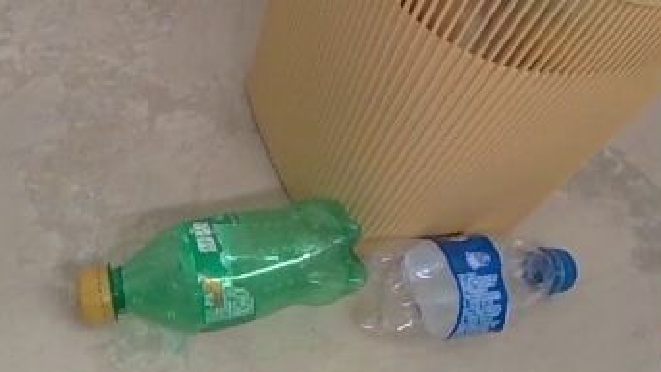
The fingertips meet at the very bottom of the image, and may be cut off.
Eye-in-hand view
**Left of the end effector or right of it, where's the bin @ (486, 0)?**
Should be right.

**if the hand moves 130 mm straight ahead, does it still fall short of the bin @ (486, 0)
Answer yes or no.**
Yes

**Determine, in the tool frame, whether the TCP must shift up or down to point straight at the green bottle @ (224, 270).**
Move down.

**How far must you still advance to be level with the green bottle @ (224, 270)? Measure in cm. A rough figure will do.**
Approx. 25 cm.

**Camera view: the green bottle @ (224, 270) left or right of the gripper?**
The answer is left.

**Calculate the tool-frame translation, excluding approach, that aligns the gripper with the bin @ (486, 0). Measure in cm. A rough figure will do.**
Move the gripper 9 cm right and 4 cm down.

